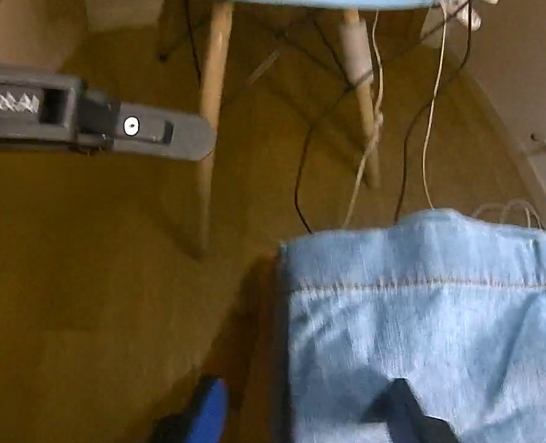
If you measured from the camera, how much farther would pixel (441, 140) be than pixel (514, 421) in meters? Tell me briefly.
Answer: 0.694 m more distance.
How far away does pixel (110, 75) sit from the point where this was shot in meters? Tell me briefly.
Answer: It's 0.898 m away.
Distance between pixel (441, 140) and pixel (514, 421) please
Answer in meters. Tell me briefly.
Answer: Best guess: 0.805 m.
Estimate how far from the lens pixel (442, 404) is. Answer in meters. Tell me briefly.
Answer: Estimated at 0.115 m.
Where along the depth axis is pixel (511, 93), counting from the camera in meters? Tell me briefly.
Answer: Somewhere near 0.828 m.
Find the depth of pixel (499, 168). Answer in meters. Tell me briefly.
Answer: The depth is 0.762 m.
Tell me how far it is between pixel (333, 315) and pixel (110, 75). Answer in meters. Tell me briefly.
Answer: Close to 1.002 m.
Camera-to-pixel (333, 315) range in meters? Tell me briefly.
Answer: Somewhere near 0.138 m.
